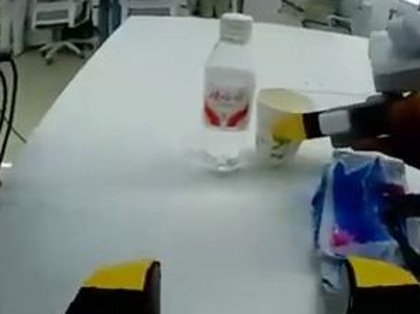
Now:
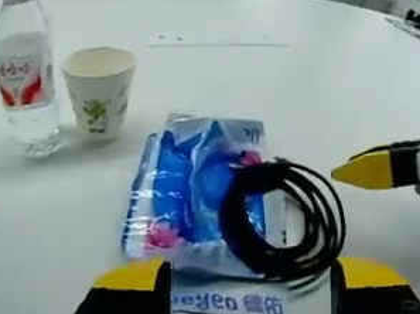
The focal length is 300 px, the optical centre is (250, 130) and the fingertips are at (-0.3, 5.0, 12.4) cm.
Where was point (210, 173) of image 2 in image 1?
[373, 197]
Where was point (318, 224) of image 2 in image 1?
out of view
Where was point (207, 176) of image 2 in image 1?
[372, 198]
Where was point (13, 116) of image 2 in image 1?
[213, 135]
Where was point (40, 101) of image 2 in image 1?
[241, 125]
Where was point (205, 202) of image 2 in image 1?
[376, 216]
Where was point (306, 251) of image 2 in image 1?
out of view
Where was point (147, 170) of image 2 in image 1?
[327, 190]
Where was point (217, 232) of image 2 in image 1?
[389, 235]
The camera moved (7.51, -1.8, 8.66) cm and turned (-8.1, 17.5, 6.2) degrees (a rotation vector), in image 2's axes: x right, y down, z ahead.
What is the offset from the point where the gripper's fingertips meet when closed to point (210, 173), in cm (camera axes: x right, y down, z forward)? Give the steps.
In image 1: (373, 197)
Lens distortion: too large to triangulate
Depth ≈ 25.3 cm
Right of the camera = (x − centre x) × depth / focal length = (210 − 250) × 25.3 / 300 = -3.4 cm
Down from the camera = (y − centre y) × depth / focal length = (173 − 130) × 25.3 / 300 = 3.6 cm
Offset = (right, down, depth) − fingertips = (-3.4, 3.6, 25.3) − (-0.3, 5.0, 12.4) = (-3.1, -1.4, 12.9) cm
Would the fingertips close on that exact spot? no
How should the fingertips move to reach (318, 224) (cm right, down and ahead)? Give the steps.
In image 1: out of view, so can't triangulate
Depth ≈ 25.2 cm
Right of the camera ≈ 6.1 cm
Down from the camera ≈ 8.3 cm
Offset = (right, down, depth) − fingertips = (6.1, 8.3, 25.2) − (-0.3, 5.0, 12.4) = (6.4, 3.3, 12.8) cm
Would the fingertips close on that exact spot? no
